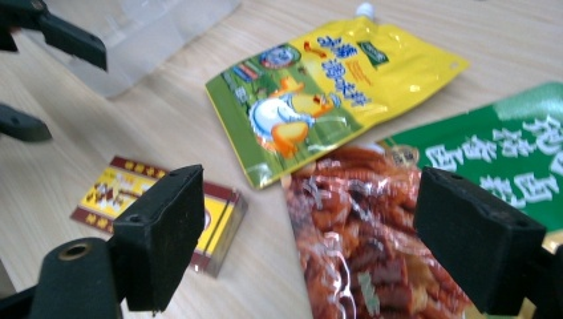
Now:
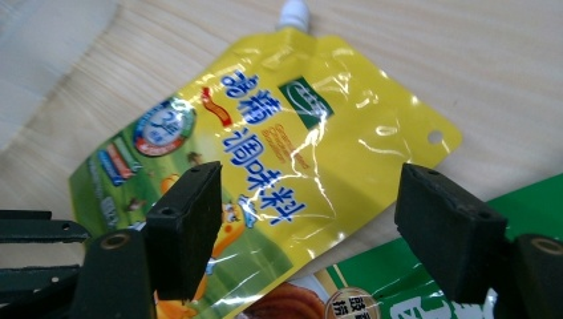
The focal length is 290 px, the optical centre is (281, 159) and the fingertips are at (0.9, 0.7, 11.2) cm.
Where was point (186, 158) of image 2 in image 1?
[297, 70]
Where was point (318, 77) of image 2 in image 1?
[379, 42]
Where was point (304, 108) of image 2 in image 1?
[371, 55]
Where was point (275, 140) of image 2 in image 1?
[353, 68]
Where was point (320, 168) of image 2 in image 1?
[380, 84]
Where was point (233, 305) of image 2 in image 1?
[322, 148]
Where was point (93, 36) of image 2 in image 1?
[220, 18]
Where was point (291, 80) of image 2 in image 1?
[363, 42]
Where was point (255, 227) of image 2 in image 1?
[341, 108]
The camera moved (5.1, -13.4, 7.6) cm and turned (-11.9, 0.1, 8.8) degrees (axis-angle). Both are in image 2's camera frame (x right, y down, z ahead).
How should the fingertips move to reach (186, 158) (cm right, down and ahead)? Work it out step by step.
In image 1: (297, 70)
Lens distortion: small
With the camera's turn undone = (297, 70) rotated by (11.9, -0.1, -8.8) degrees = (278, -3)
Shift in y = -3 - 158 = -161 px
Pixels from centre = -3 - 159 = -162 px
Depth = (focal length · move down - pixels from centre · move ahead) / shift = (290 · (-13.4) - (-162) · 7.6) / (-161) = (-3886 - (-1231.2)) / (-161) = -2654.8 / (-161) = 16.5 cm
Right of the camera = (x - centre x) · depth / focal length = (186 - 281) · 16.5 / 290 = -5.4 cm
Down from the camera = (y - centre y) · depth / focal length = (158 - 159) · 16.5 / 290 = -0.1 cm
Offset = (right, down, depth) - fingertips = (-5.4, -0.1, 16.5) - (0.9, 0.7, 11.2) = (-6.3, -0.8, 5.3) cm
Is that point where the fingertips would close? no
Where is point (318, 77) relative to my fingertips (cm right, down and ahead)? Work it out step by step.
In image 1: (379, 42)
Lens distortion: small
With the camera's turn undone = (379, 42) rotated by (11.9, -0.1, -8.8) degrees = (364, -52)
Shift in y = -52 - 77 = -129 px
Pixels from centre = -52 - 159 = -211 px
Depth = (focal length · move down - pixels from centre · move ahead) / shift = (290 · (-13.4) - (-211) · 7.6) / (-129) = (-3886 - (-1603.6)) / (-129) = -2282.4 / (-129) = 17.7 cm
Right of the camera = (x - centre x) · depth / focal length = (318 - 281) · 17.7 / 290 = 2.3 cm
Down from the camera = (y - centre y) · depth / focal length = (77 - 159) · 17.7 / 290 = -5.0 cm
Offset = (right, down, depth) - fingertips = (2.3, -5.0, 17.7) - (0.9, 0.7, 11.2) = (1.4, -5.7, 6.5) cm
Is that point where the fingertips would close? no
